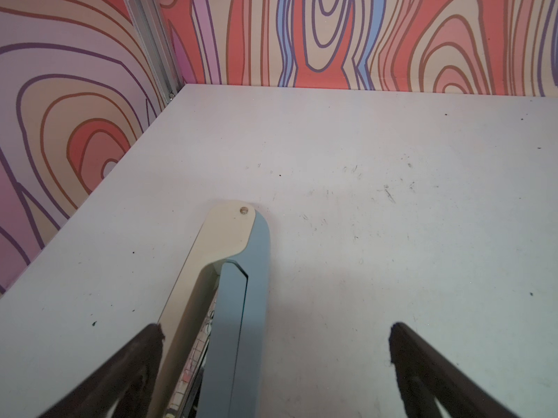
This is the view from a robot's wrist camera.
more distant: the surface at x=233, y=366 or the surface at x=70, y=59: The surface at x=70, y=59
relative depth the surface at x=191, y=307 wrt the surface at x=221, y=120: -190 mm
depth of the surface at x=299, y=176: 250 mm
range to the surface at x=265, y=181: 247 mm
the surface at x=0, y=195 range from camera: 218 mm
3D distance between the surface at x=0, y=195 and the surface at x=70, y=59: 162 mm
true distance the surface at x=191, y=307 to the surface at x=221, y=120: 256 mm
